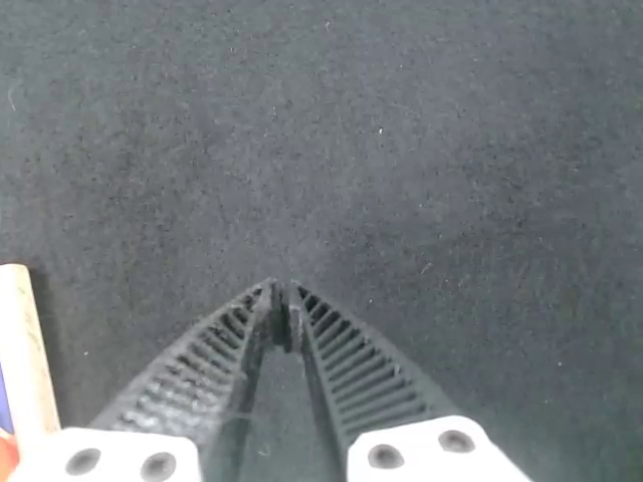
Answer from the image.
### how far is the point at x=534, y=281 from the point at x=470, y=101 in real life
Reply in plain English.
Approximately 6.7 centimeters.

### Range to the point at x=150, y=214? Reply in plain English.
Approximately 16.9 centimeters.

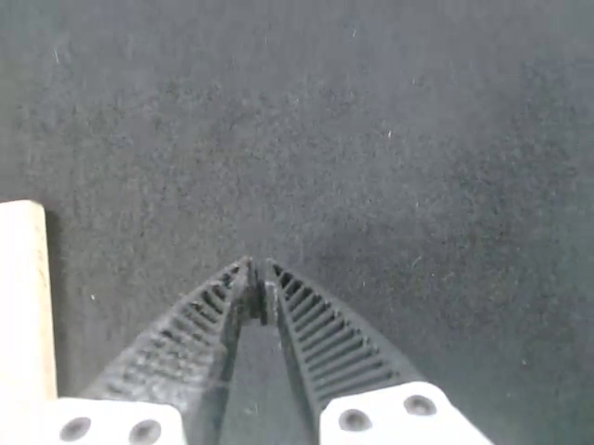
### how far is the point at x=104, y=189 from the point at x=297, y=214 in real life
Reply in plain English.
Approximately 7.8 centimeters.

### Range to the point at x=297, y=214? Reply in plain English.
Approximately 16.7 centimeters.

